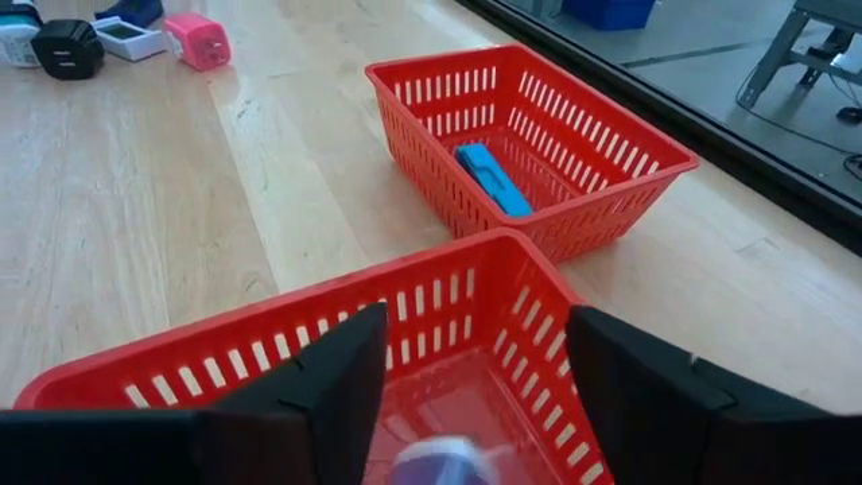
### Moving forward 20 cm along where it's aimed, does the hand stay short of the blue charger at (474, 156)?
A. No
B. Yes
A

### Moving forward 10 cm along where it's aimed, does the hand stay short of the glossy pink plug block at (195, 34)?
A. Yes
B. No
A

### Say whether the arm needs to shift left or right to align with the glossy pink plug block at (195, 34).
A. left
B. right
A

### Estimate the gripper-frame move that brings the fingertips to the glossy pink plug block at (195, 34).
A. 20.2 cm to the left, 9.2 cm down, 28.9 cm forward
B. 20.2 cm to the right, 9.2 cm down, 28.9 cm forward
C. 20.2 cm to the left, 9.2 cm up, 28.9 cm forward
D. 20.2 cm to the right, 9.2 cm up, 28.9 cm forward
C

